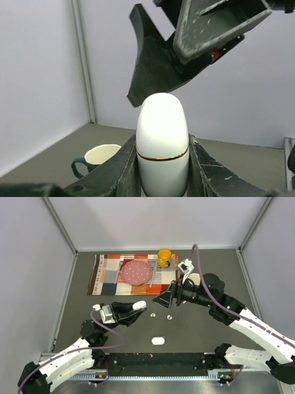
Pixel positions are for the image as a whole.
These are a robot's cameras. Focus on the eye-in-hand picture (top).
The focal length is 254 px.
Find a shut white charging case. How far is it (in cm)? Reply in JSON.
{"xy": [162, 147], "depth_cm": 11.0}
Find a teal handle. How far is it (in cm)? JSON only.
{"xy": [74, 167], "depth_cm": 56.6}
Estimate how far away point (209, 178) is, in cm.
8.4
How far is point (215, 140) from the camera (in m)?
0.808
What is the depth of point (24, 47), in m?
0.747
